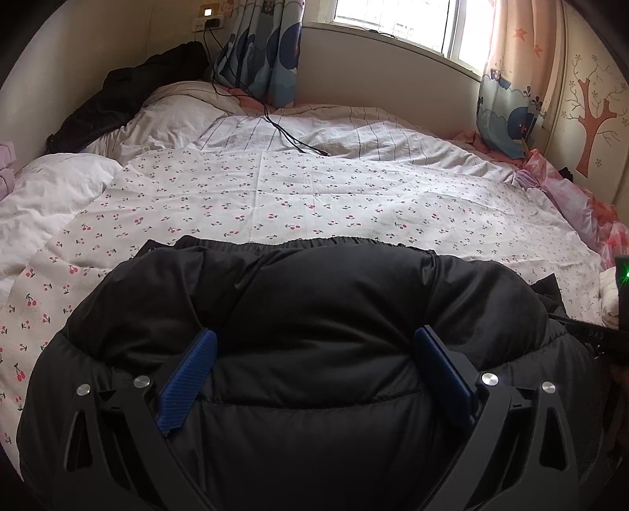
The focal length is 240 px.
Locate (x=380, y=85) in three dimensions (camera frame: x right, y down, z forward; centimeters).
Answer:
(26.5, -72.1, 76.3)

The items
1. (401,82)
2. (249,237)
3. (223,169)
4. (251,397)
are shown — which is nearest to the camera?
(251,397)

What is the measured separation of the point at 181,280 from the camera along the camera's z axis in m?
0.125

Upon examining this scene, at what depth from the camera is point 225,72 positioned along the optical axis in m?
0.624

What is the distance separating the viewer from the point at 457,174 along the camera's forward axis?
563mm

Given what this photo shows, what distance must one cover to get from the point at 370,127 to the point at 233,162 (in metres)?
0.441

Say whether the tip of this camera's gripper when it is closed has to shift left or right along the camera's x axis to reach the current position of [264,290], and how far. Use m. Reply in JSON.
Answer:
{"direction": "left", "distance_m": 0.027}

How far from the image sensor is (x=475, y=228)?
0.365 metres

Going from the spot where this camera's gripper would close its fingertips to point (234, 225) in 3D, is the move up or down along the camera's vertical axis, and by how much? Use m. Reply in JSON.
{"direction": "up", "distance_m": 0.084}

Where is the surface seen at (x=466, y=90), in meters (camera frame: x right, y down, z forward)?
(0.713, -0.810, 0.750)

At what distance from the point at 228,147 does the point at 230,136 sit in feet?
0.144

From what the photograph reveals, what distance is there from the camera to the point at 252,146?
1.695 ft

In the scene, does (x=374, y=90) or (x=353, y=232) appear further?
(x=374, y=90)

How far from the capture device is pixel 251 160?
46.7 centimetres

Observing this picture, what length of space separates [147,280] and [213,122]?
2.006 ft

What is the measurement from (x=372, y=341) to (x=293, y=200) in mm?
291

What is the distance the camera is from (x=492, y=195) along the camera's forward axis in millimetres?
506

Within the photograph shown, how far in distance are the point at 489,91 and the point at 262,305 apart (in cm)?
128.8

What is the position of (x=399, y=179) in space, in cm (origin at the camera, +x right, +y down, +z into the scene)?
(18.2, -18.1, 47.8)

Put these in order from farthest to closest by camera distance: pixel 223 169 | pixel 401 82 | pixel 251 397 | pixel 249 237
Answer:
pixel 401 82
pixel 223 169
pixel 249 237
pixel 251 397

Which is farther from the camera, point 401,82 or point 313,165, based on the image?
point 401,82

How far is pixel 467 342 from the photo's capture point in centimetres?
12.2

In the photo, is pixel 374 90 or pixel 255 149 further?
pixel 374 90

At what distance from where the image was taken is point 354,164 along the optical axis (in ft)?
1.673

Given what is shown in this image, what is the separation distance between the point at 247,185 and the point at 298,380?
352 millimetres

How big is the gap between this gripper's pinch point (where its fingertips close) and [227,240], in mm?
186

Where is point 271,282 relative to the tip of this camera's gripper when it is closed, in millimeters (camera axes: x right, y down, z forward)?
(-24, -25, 2)
